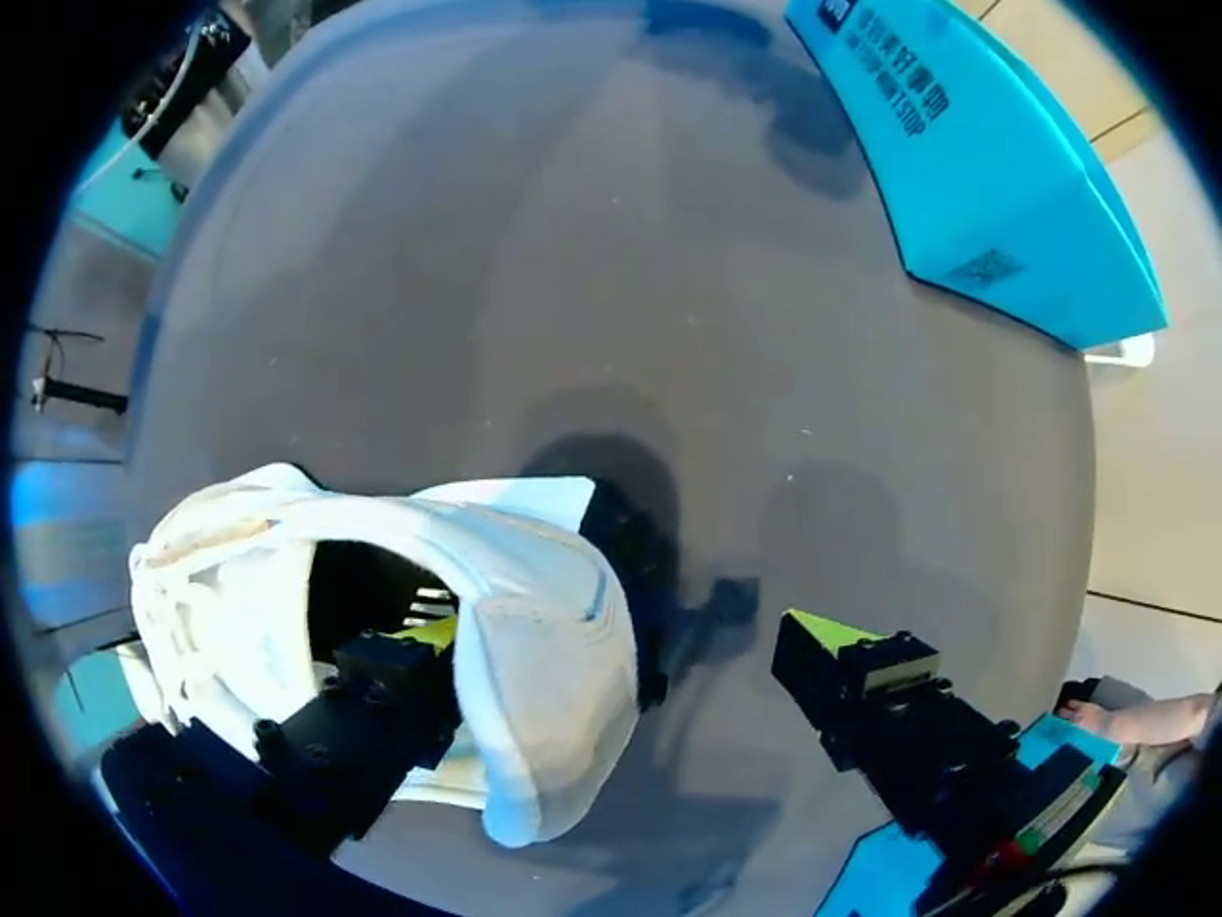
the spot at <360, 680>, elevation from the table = 10 centimeters
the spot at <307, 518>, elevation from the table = 8 centimeters
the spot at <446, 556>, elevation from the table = 9 centimeters
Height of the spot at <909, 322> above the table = 0 centimeters
